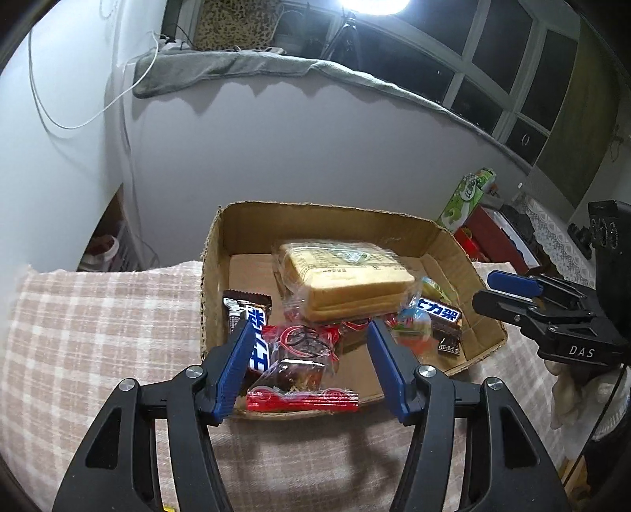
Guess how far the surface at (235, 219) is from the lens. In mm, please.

206 millimeters

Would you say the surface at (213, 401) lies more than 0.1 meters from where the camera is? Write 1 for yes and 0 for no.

0

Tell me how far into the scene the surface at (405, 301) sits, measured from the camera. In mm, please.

193 millimeters

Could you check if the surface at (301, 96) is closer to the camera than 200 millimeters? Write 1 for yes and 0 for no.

0

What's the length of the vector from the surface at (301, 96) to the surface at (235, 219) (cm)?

42.1 centimeters

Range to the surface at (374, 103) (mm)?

493 millimeters

